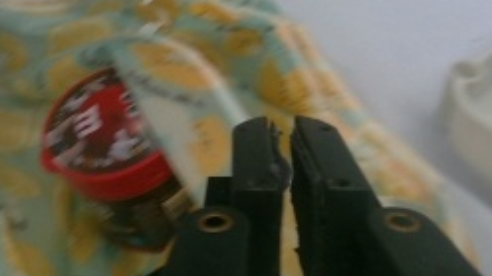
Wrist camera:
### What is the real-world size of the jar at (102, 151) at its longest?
84 mm.

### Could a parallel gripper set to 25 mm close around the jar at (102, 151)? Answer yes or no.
No.

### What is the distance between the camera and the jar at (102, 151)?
173 mm.

